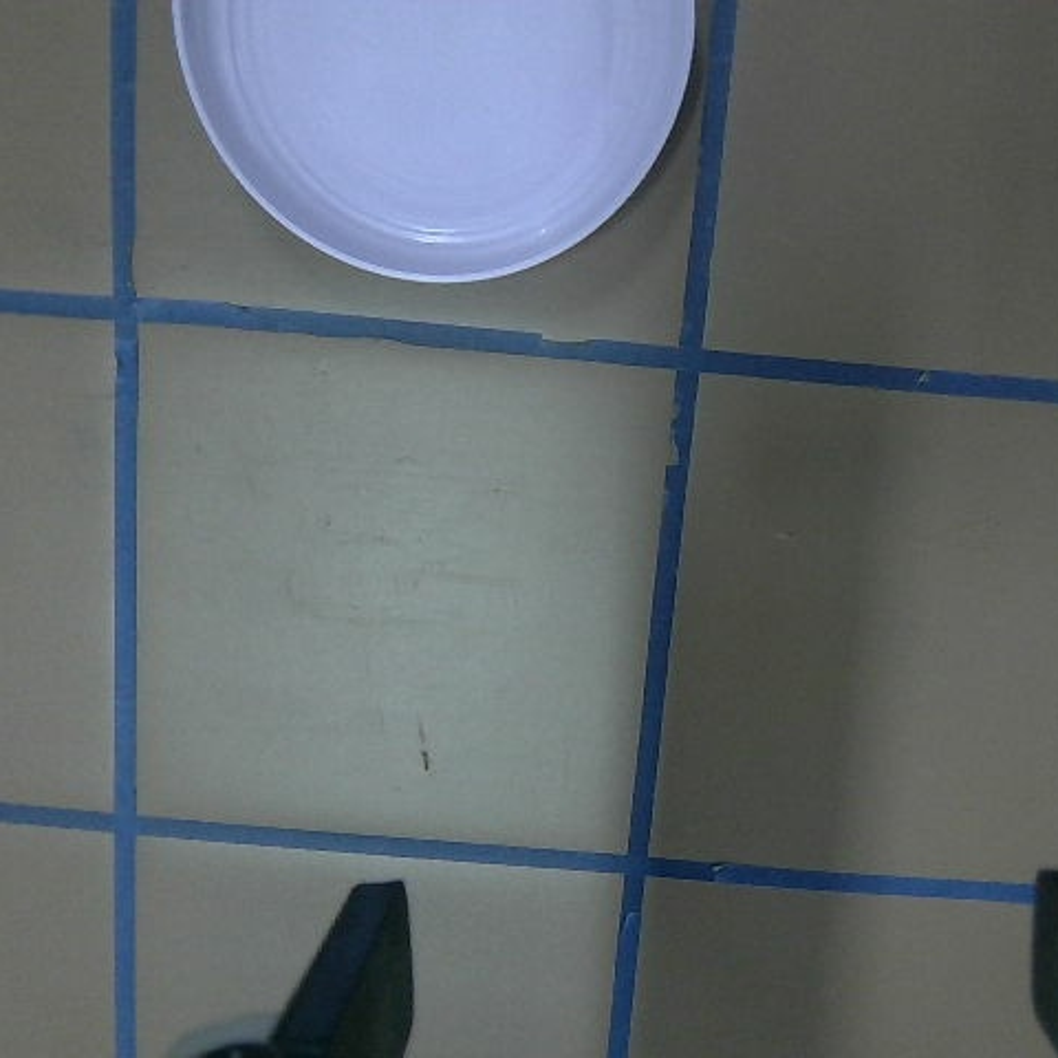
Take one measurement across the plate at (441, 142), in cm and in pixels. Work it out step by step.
Real size ≈ 17.7 cm
Edges: (212, 141), (664, 141)
Apparent size = 664 - 212 = 452 px
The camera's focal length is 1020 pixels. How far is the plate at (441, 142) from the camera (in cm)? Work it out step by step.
Depth = focal length * real size / apparent size = 1020 * 17.7 / 452 = 39.9 cm
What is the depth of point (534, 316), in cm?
44.0
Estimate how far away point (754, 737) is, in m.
0.48
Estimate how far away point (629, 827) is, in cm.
48.7
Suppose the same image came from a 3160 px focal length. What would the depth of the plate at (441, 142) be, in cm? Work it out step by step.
Depth = focal length * real size / apparent size = 3160 * 17.7 / 452 = 123.7 cm
